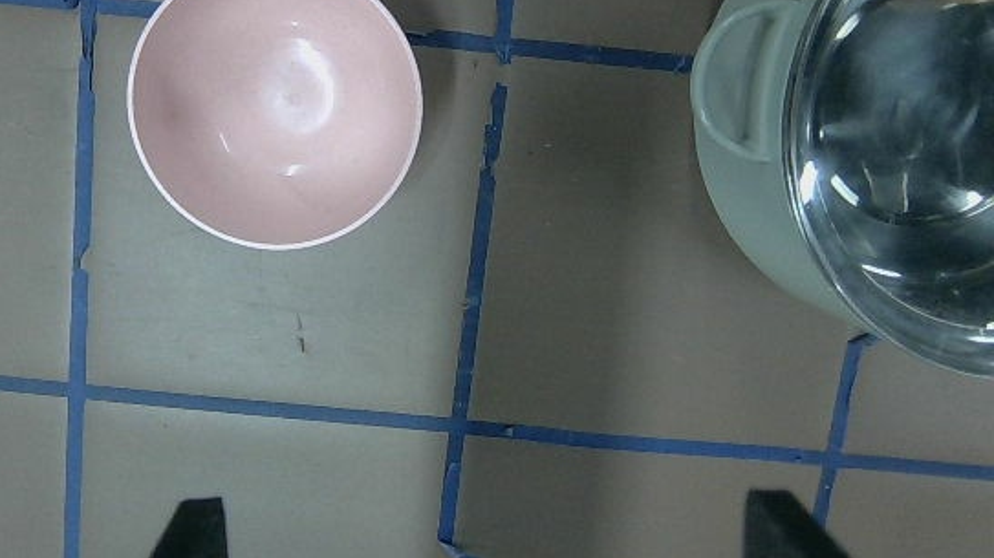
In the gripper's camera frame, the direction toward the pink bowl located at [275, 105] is up.
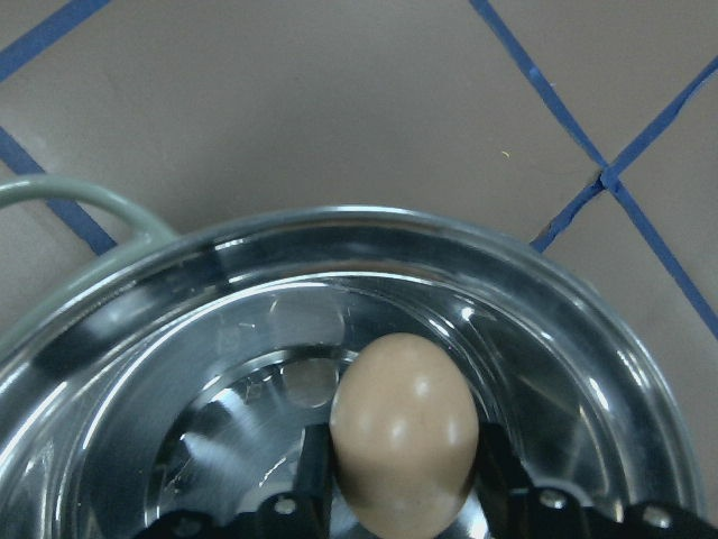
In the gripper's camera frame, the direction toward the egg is up.
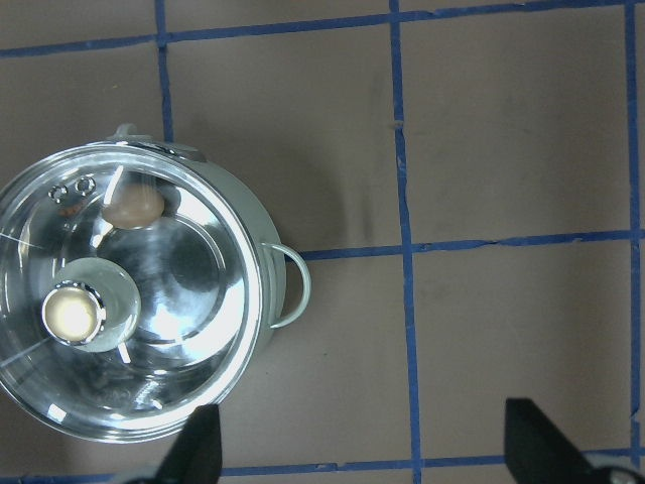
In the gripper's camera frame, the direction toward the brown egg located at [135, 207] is up.
